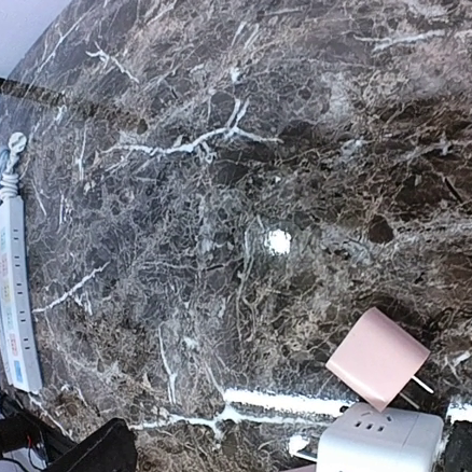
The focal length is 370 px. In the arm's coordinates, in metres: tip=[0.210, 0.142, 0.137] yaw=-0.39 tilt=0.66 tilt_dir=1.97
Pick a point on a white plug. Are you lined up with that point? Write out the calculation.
White plug: at (376, 457)
Going straight down, the gripper lands at: (387, 359)
Error right in the picture ≈ 0.005 m (measured parallel to the ground, though from here the point appears left of the landing spot)
Error up in the picture ≈ -0.043 m
Picture right, in the arm's axes = (cos(yaw), sin(yaw)) = (cos(-0.39), sin(-0.39)) = (0.925, -0.380)
Picture up, in the arm's axes = (-sin(yaw), cos(yaw)) = (0.380, 0.925)
Move = error right × picture right + error up × picture up = 0.005 × (0.925, -0.380) + (-0.043) × (0.380, 0.925) = (-0.012, -0.042) m
Target = tip + move = (0.210, 0.142) + (-0.012, -0.042) = (0.198, 0.100) m
Length of the move = √((-0.012)² + (-0.042)²) = 0.044 m
Lined up (within 0.02 m)? 0.044 ≥ 0.02, so no
